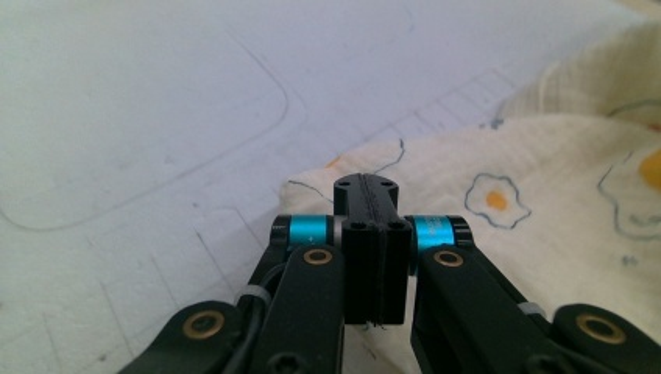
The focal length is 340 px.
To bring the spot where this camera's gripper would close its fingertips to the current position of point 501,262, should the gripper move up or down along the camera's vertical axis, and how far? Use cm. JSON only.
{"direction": "down", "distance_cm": 2.5}

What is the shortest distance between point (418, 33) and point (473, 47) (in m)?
0.04

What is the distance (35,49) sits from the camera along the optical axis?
7.83 inches

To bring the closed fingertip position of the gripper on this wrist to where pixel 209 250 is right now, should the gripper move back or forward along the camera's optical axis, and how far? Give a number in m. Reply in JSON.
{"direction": "forward", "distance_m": 0.029}

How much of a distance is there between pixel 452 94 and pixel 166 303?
0.641 feet

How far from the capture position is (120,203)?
15.0 cm

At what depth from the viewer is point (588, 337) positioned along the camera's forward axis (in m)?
0.05

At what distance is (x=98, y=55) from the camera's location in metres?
0.20

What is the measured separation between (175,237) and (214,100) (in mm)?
85

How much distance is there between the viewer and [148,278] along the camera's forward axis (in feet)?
0.44

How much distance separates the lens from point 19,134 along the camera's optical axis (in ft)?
0.54

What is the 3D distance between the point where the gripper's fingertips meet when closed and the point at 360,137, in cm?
8.1

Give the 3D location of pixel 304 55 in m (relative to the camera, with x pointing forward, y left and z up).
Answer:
(0.221, 0.017, 0.087)

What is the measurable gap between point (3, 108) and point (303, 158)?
15.5cm

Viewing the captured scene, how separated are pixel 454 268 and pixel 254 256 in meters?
0.10

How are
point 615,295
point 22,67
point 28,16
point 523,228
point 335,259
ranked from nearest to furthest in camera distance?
point 335,259 < point 615,295 < point 523,228 < point 22,67 < point 28,16

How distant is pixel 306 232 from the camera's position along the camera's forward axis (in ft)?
0.28

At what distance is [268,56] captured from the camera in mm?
217

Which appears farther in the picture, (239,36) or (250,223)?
(239,36)

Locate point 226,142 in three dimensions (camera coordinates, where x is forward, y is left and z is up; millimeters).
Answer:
(175, 54, 23)

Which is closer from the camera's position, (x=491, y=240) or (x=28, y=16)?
(x=491, y=240)

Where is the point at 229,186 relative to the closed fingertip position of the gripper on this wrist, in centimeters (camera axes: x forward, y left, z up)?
(4.7, 5.8, 0.8)

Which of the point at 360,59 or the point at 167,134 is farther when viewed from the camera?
the point at 360,59

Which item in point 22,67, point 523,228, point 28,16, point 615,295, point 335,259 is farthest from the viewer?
point 28,16

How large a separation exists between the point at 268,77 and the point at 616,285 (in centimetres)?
20.2

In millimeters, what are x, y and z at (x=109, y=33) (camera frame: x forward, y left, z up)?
(213, 141, 98)

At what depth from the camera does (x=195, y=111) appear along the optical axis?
0.606 feet
